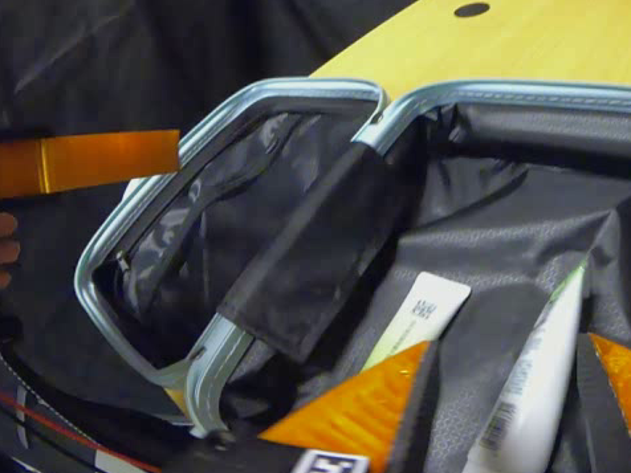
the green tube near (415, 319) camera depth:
0.261 m.
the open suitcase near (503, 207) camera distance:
0.272 m.
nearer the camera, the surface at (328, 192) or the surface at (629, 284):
The surface at (629, 284).
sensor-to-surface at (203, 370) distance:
0.237 m.
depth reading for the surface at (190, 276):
0.356 m.
